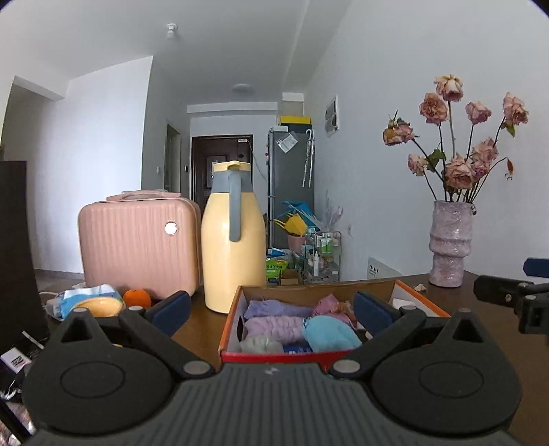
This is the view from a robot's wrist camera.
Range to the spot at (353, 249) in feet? 6.0
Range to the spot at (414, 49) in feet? 2.8
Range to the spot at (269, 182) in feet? 10.1
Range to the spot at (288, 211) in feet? 9.5
